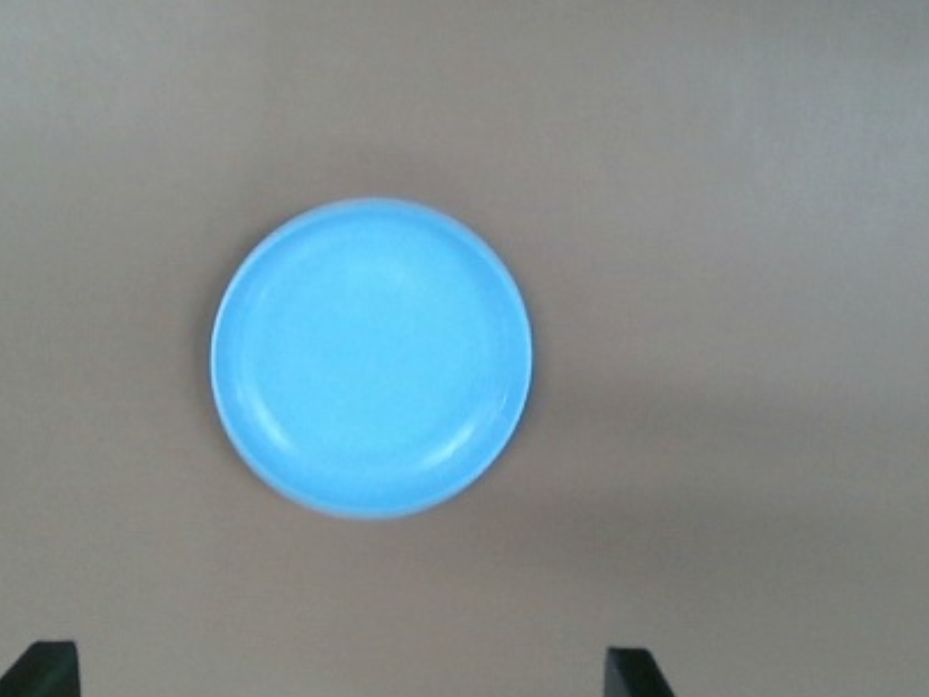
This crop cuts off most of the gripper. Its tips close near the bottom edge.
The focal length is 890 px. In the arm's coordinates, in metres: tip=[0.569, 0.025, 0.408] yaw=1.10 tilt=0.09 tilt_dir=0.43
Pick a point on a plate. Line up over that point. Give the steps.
Plate: pixel (371, 339)
Spot straight below the gripper: (341, 328)
Gap right in the picture ≈ 0.018 m
Gap up in the picture ≈ -0.007 m
Picture right, in the arm's axes = (cos(yaw), sin(yaw)) = (cos(1.10), sin(1.10)) = (0.454, 0.891)
Picture up, in the arm's axes = (-sin(yaw), cos(yaw)) = (-0.891, 0.454)
Move = gap right × picture right + gap up × picture up = 0.018 × (0.454, 0.891) + (-0.007) × (-0.891, 0.454) = (0.014, 0.013) m
New position = tip + move = (0.569, 0.025) + (0.014, 0.013) = (0.583, 0.038) m
Length of the move = √(0.014² + 0.013²) = 0.019 m
Lined up already (within 0.02 m)? 0.019 < 0.02, so yes
